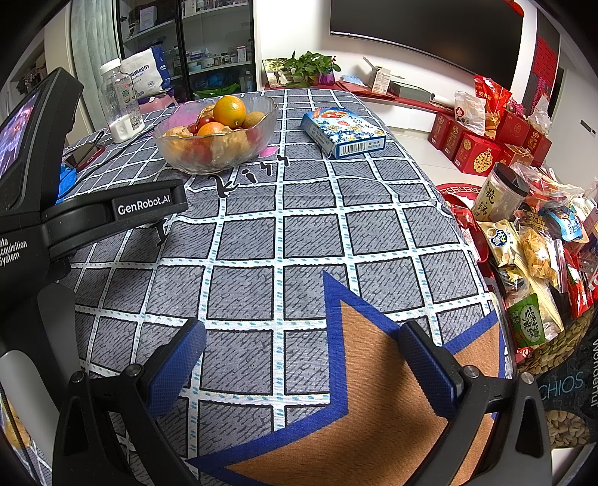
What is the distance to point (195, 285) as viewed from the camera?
0.119 metres

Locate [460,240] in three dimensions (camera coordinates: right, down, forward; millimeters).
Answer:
(110, -3, 131)

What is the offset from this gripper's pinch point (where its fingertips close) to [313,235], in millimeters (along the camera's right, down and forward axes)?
(5, -42, 14)

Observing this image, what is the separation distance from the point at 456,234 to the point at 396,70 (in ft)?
6.217

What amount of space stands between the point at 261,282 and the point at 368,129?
0.613 ft

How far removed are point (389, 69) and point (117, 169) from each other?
5.711 feet

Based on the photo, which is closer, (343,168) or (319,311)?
(319,311)

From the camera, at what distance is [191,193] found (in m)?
0.171

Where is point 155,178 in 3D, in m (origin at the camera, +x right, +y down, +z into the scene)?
(-0.149, -0.066, 0.184)

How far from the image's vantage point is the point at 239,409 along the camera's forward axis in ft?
0.263

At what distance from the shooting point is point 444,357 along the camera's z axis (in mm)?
64

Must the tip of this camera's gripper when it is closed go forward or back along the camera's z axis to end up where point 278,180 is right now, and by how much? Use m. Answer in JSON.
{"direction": "forward", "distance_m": 0.050}

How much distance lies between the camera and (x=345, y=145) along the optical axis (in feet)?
0.635

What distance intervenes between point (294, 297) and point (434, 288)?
8.1 centimetres

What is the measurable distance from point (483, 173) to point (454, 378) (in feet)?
5.892

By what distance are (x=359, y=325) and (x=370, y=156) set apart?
0.163 meters

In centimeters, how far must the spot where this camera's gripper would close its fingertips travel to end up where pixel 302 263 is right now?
2.6

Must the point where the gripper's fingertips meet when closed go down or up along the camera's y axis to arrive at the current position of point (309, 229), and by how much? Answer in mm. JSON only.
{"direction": "up", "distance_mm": 46}

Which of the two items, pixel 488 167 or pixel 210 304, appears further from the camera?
pixel 488 167

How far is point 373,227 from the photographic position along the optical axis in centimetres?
14.6

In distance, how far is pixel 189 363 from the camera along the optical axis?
3.13 inches

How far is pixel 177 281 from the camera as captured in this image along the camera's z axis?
119mm

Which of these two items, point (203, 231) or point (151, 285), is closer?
point (151, 285)

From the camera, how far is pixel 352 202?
162 millimetres

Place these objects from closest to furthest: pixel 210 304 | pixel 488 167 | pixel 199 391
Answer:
pixel 199 391, pixel 210 304, pixel 488 167

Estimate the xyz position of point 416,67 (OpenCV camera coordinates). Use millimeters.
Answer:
(913, -1432, 1227)

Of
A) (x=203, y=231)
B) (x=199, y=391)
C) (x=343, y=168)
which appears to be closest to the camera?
(x=199, y=391)
